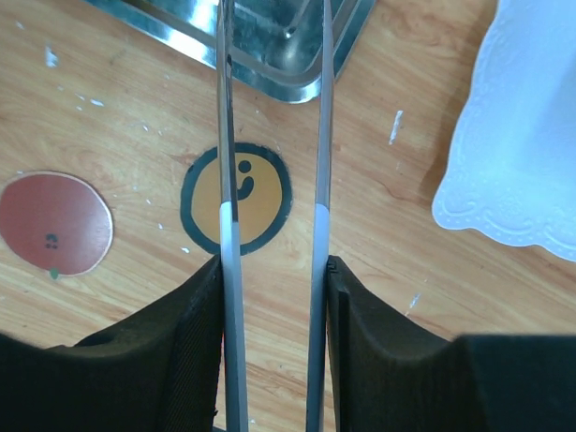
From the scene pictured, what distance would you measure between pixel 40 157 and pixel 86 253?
0.078 metres

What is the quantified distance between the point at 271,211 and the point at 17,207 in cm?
19.2

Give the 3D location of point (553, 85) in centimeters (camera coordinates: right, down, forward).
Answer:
(20.0, -9.8, 29.8)

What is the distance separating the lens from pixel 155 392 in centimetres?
6.4

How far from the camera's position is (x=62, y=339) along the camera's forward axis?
1.081 feet

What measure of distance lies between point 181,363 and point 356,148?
0.252m

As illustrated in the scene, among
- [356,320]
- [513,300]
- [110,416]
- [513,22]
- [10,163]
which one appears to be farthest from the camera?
[513,300]

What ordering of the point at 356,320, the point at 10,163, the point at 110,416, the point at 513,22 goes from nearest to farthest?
the point at 110,416 → the point at 356,320 → the point at 513,22 → the point at 10,163

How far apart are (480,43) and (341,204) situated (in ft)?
0.516

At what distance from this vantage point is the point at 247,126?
0.299 metres

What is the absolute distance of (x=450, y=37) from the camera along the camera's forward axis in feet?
0.954

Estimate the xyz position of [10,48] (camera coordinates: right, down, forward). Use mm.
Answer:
(-194, -117, 282)

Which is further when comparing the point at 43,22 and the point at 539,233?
the point at 539,233

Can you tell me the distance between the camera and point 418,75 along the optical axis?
0.296 meters

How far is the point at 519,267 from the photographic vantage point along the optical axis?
33.2 cm

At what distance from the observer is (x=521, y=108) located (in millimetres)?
301

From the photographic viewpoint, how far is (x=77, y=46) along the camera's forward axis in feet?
0.929

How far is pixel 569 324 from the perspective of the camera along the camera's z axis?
34.5 centimetres

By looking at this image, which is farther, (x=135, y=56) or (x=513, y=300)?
(x=513, y=300)

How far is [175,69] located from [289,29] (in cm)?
8.7

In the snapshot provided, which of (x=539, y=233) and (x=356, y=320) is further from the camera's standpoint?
(x=539, y=233)

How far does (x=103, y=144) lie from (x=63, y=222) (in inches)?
2.69

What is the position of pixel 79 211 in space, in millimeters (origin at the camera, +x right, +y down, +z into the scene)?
(-159, -4, 308)
